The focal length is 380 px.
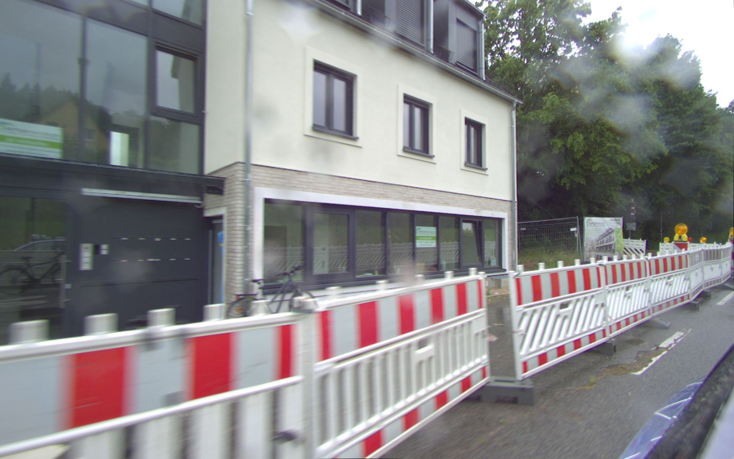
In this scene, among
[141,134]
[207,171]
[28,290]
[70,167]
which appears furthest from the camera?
[28,290]

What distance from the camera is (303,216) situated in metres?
7.41

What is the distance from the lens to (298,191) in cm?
697

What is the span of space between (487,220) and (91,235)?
10.5m

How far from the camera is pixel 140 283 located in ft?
22.1

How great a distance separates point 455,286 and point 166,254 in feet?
22.5

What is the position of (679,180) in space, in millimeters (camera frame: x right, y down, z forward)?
(22070, -2994, 26353)

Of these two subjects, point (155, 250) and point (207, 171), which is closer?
point (155, 250)

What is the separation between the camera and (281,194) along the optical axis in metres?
6.74

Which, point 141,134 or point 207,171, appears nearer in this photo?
point 141,134

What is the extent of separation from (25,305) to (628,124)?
2179 cm

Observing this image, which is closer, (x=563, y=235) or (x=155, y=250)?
(x=155, y=250)

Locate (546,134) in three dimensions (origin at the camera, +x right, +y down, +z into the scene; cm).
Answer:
(883, -420, 1821)

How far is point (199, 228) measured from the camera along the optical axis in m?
7.43

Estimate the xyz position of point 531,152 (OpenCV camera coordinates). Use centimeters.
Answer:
(928, -381, 2071)

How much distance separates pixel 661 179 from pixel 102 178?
2867cm

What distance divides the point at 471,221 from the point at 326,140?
5.48m

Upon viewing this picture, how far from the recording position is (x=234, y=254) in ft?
20.9

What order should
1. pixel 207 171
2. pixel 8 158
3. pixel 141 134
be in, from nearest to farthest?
pixel 8 158, pixel 141 134, pixel 207 171

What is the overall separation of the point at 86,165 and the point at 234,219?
2.50 meters

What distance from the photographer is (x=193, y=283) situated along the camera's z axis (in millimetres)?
7349

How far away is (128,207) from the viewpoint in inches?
263

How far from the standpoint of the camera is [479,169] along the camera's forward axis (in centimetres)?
1091
